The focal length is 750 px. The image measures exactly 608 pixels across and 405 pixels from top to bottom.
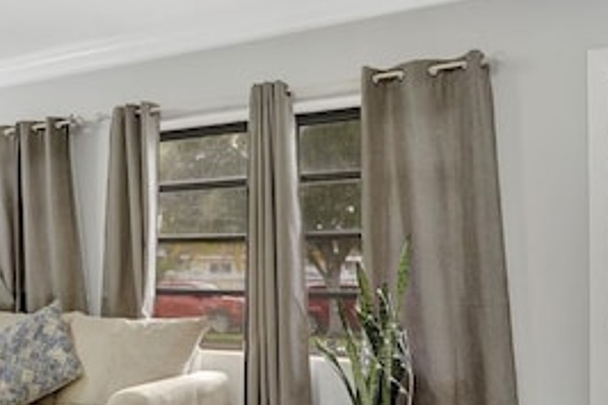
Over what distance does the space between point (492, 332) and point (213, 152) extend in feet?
5.87

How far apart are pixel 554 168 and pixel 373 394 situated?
3.88 feet

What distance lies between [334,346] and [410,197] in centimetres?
83

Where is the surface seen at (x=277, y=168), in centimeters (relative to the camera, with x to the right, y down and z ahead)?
(-14, -16, 368)

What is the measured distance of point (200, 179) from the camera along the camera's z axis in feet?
13.8

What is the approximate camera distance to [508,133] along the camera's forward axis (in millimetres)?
3430

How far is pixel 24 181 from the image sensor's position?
4.37 m

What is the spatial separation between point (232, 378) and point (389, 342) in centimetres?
109

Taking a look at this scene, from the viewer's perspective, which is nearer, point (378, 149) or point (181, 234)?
point (378, 149)

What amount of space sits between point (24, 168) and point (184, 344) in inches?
63.9

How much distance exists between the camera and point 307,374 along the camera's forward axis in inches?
141

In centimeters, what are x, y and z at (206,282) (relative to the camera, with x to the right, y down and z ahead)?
(-55, 45, 415)

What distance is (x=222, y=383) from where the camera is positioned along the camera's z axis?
3.66 metres

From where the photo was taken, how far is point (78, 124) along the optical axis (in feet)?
14.2

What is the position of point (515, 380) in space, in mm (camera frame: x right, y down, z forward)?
(853, 748, 3265)

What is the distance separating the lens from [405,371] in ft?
10.9

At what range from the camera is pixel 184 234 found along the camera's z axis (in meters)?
4.23

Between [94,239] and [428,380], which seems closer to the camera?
[428,380]

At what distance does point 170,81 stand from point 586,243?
2229 mm

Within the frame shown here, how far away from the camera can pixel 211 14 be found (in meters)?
3.94

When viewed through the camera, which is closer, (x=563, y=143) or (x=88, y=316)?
(x=563, y=143)
